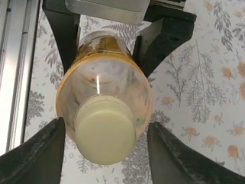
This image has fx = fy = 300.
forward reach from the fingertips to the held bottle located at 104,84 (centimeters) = 2.8
